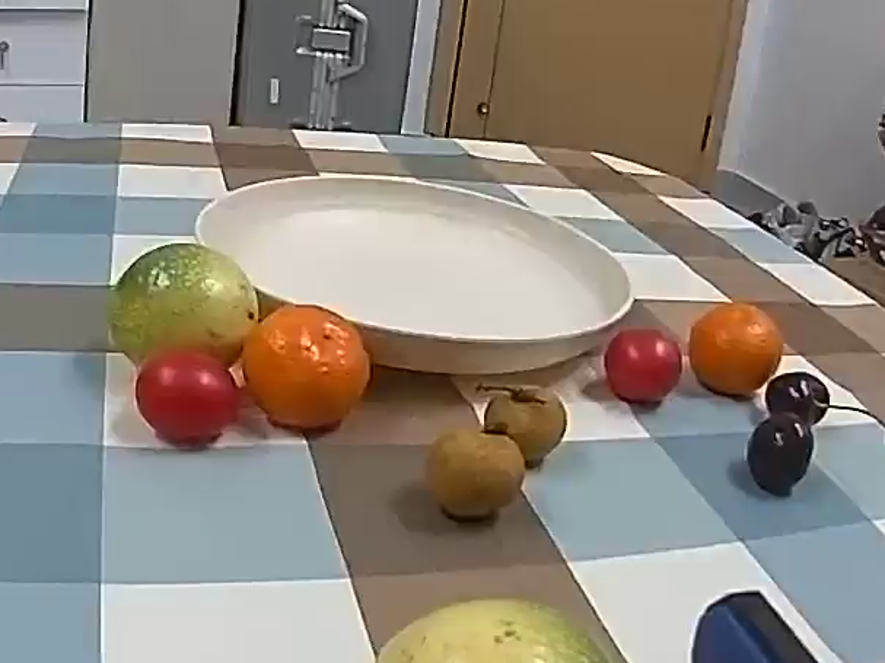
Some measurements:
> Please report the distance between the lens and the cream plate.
About 0.428 m.
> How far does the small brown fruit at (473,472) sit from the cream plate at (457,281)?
About 0.188 m.
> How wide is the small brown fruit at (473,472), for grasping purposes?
About 0.029 m.
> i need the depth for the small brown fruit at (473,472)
About 0.252 m.
